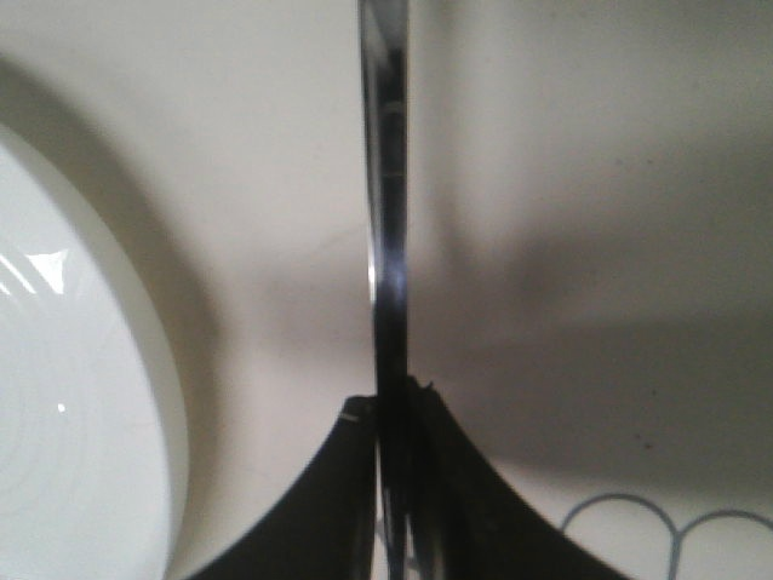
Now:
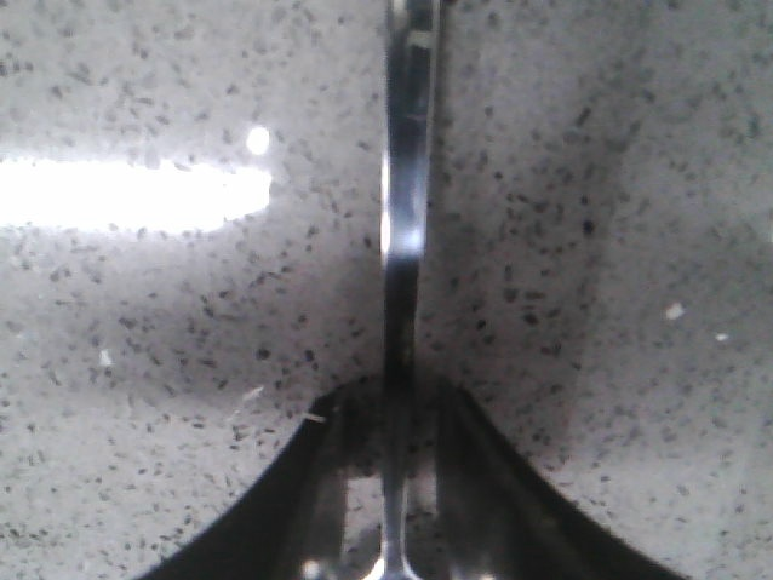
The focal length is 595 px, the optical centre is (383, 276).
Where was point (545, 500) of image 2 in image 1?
on the gripper
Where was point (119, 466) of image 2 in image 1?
out of view
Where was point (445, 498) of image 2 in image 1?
on the gripper
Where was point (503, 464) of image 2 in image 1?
on the gripper
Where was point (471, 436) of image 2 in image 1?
on the gripper
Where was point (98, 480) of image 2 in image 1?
out of view
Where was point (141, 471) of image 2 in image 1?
out of view
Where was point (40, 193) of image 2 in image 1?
out of view
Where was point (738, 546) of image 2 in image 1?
out of view
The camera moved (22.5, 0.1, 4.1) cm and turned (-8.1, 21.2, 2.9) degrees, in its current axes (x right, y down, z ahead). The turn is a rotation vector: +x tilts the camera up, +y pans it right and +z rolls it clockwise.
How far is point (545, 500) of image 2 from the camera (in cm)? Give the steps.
In image 1: it moves with the camera, so can't triangulate
Estimated depth ≈ 7.7 cm
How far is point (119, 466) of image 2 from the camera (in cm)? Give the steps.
In image 1: out of view, so can't triangulate
Estimated depth ≈ 12.6 cm
